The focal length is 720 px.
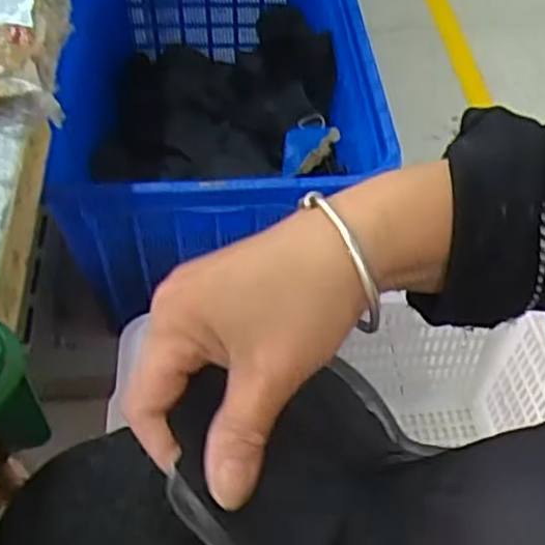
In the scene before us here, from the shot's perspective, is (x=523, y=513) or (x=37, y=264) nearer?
(x=523, y=513)

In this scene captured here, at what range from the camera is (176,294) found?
0.285 meters

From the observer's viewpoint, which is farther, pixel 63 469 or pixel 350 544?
pixel 63 469

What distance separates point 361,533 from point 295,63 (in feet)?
3.906

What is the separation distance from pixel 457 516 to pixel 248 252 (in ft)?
0.441

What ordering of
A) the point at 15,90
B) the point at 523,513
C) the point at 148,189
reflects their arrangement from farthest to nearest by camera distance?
the point at 148,189 → the point at 15,90 → the point at 523,513

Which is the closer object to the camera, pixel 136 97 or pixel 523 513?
pixel 523 513

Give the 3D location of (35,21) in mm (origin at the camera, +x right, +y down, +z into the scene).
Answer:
(-158, -169, 506)

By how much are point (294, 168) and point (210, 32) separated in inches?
17.84

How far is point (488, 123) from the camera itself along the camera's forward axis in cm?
30.2

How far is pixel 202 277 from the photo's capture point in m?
0.285

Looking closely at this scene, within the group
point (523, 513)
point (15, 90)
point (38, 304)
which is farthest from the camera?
point (38, 304)

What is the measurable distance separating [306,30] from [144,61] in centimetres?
36.6

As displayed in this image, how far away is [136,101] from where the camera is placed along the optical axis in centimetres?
144.3

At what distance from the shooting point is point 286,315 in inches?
10.87

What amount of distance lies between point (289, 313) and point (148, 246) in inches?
30.74

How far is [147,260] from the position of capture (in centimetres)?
106.3

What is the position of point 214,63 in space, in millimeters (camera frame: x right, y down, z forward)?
(-123, -456, 1608)

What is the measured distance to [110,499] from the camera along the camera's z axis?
0.342 meters

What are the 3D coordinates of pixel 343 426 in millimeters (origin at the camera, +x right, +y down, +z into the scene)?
(35, 75, 350)

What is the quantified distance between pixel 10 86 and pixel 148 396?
237 mm

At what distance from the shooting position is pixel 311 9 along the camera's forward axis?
1511mm

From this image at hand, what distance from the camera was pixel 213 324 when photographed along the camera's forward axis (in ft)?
0.917
